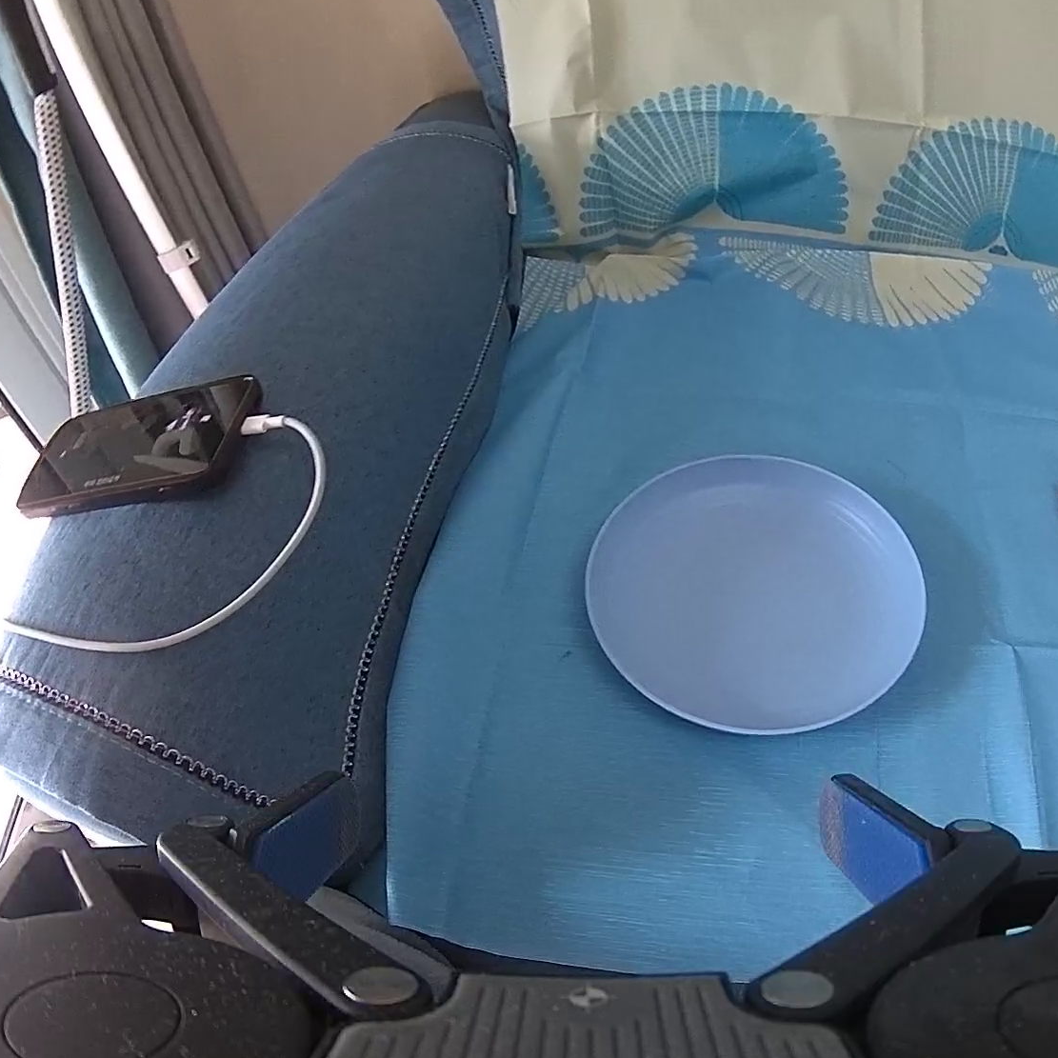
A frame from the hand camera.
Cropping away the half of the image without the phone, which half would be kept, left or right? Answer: Left
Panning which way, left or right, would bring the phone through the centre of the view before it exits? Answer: Left
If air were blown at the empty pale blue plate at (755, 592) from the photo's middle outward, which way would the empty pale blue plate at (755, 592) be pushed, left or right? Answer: Right
